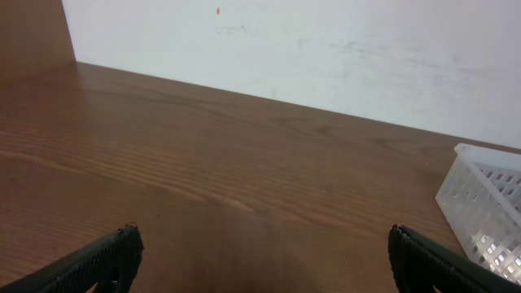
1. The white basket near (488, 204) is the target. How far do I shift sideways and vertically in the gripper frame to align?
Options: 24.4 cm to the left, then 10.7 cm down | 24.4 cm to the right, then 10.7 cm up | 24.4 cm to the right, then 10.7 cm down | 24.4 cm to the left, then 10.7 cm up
24.4 cm to the right, then 10.7 cm down
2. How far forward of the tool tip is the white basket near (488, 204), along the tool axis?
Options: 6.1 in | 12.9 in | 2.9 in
6.1 in
